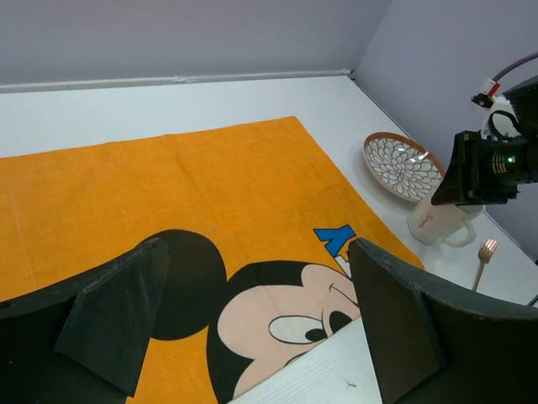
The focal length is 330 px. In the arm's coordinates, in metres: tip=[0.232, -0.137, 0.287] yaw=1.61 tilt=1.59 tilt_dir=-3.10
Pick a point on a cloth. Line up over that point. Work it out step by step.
Cloth: pixel (264, 216)
Going straight down, the gripper lands at: (192, 383)
Offset right in the picture ~ 0.078 m
Offset up in the picture ~ 0.244 m
Picture right, in the arm's axes = (cos(yaw), sin(yaw)) = (cos(1.61), sin(1.61)) = (-0.039, 0.999)
Picture up, in the arm's axes = (-sin(yaw), cos(yaw)) = (-0.999, -0.039)
Move = offset right * picture right + offset up * picture up = 0.078 * (-0.039, 0.999) + 0.244 * (-0.999, -0.039) = (-0.247, 0.068) m
Goal = tip + move = (0.232, -0.137) + (-0.247, 0.068) = (-0.015, -0.069) m
Distance to move = sqrt((-0.247)**2 + 0.068**2) = 0.256 m
Lined up to begin with (within 0.02 m)? 0.256 >= 0.02, so no
